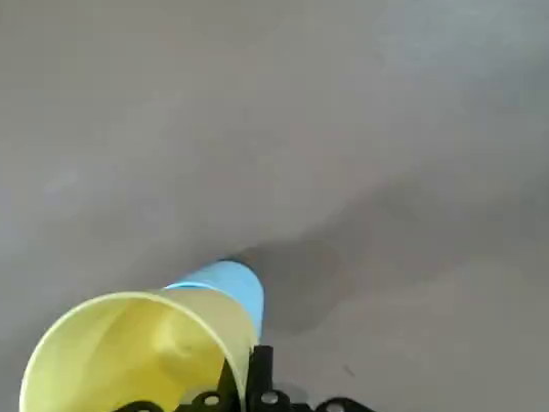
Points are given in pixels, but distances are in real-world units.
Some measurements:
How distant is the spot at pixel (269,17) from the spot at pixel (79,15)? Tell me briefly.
Approximately 14.8 cm.
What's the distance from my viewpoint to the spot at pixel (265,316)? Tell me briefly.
It's 31.9 cm away.
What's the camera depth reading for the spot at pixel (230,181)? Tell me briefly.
Maybe 30.7 cm.
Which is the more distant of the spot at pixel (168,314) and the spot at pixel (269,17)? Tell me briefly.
My answer is the spot at pixel (269,17).
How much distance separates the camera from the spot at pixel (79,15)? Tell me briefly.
Roughly 30.7 cm.
